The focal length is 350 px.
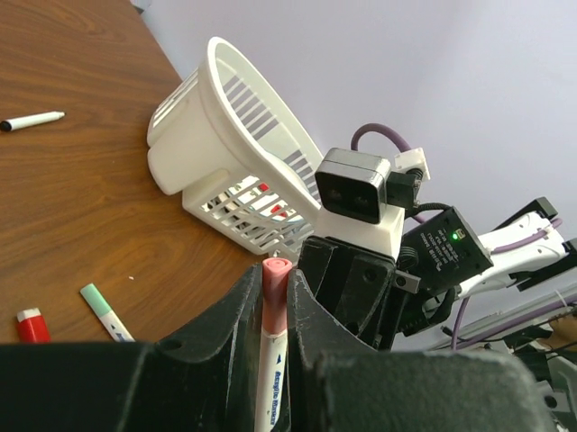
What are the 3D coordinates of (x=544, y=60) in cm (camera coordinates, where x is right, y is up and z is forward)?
(46.1, 29.1, 63.9)

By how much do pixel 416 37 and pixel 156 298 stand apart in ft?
2.20

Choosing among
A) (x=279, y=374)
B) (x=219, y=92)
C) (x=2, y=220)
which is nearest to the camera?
(x=279, y=374)

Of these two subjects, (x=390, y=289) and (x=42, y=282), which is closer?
(x=390, y=289)

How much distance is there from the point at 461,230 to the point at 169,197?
386mm

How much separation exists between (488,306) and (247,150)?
644 millimetres

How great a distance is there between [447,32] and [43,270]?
29.65 inches

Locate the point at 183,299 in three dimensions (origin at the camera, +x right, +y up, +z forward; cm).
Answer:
(-13.2, -9.5, 41.6)

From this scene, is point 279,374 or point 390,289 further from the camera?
point 390,289

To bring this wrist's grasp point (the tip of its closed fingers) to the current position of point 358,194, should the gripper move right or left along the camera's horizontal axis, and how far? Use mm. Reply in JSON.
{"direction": "right", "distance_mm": 46}

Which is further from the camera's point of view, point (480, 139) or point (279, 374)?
point (480, 139)

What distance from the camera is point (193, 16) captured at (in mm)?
803

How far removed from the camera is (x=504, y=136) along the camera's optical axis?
0.69 m

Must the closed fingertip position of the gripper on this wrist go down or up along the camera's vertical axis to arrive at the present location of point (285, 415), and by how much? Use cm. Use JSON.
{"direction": "down", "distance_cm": 7.3}

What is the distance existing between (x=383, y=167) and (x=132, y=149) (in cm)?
39.7

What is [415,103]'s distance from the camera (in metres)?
0.72

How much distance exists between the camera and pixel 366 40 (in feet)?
2.36

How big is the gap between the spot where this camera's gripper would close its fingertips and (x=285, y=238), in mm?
472

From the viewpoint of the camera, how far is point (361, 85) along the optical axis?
0.74m

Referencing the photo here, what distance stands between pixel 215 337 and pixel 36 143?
14.96 inches

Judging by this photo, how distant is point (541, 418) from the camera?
30 mm

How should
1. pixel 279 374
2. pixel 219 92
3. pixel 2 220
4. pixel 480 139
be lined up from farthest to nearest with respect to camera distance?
pixel 480 139 → pixel 219 92 → pixel 2 220 → pixel 279 374

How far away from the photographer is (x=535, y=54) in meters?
0.64

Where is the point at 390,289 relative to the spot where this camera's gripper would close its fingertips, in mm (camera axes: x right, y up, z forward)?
(67, -18, 65)

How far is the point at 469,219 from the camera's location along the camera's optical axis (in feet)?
2.41

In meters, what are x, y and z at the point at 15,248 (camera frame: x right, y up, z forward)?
(-0.225, -0.024, 0.280)

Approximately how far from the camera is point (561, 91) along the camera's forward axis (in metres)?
0.64
